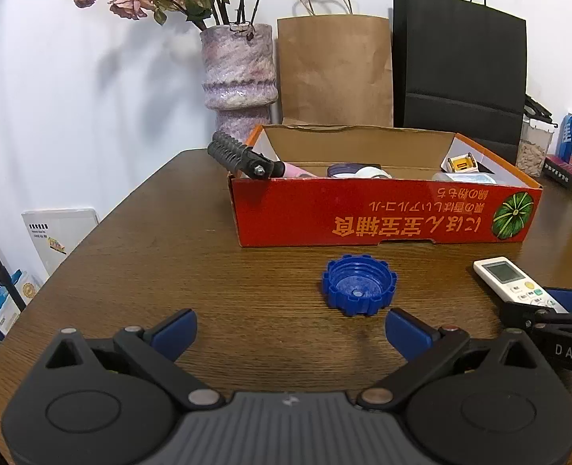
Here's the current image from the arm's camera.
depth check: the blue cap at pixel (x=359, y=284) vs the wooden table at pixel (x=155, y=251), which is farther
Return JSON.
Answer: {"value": "wooden table"}
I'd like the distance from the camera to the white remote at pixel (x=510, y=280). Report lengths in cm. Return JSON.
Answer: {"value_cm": 19.1}
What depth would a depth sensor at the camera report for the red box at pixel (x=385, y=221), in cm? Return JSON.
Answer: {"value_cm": 25.2}
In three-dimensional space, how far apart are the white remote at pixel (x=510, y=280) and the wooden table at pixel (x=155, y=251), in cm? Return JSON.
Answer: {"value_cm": 32.8}
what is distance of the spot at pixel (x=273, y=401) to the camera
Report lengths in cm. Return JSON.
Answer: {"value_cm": 5.7}
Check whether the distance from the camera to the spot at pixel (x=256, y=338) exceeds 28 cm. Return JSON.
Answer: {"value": false}
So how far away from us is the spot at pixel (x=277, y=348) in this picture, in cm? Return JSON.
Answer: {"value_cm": 17.9}
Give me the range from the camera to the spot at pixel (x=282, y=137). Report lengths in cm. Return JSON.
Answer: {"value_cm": 43.3}
